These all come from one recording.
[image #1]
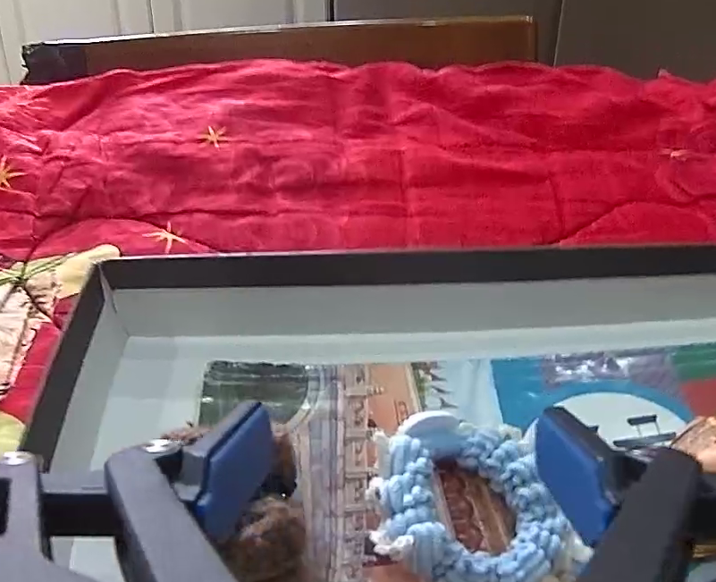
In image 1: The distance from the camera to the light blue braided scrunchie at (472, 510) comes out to 0.202 meters.
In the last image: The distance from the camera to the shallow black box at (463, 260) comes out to 0.250 meters.
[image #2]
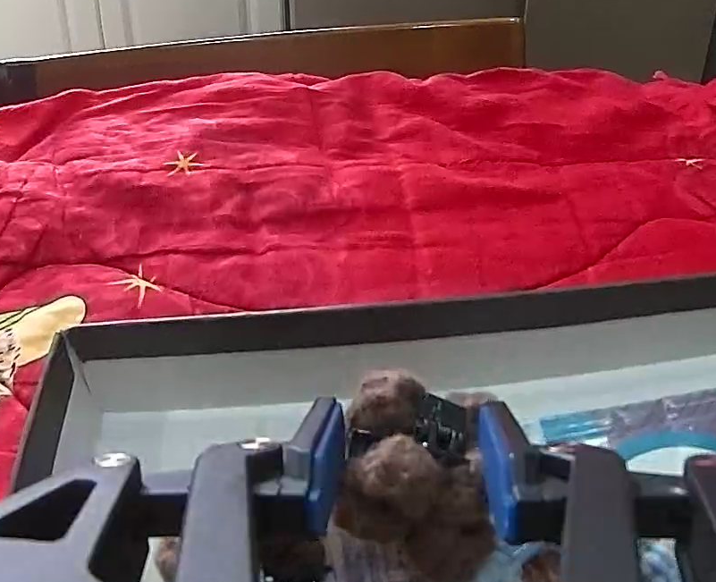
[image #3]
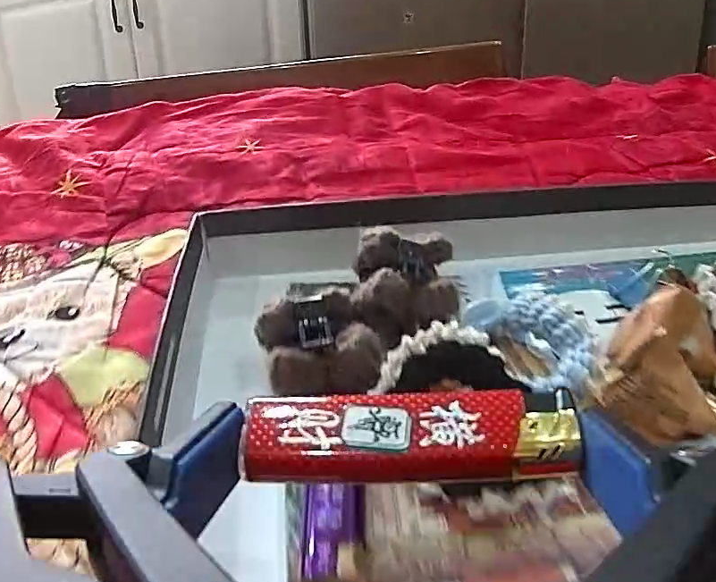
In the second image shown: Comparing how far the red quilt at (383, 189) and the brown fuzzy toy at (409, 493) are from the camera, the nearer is the brown fuzzy toy.
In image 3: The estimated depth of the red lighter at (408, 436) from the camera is 0.146 meters.
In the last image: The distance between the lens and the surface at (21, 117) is 1.660 meters.
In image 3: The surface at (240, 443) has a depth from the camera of 0.145 meters.
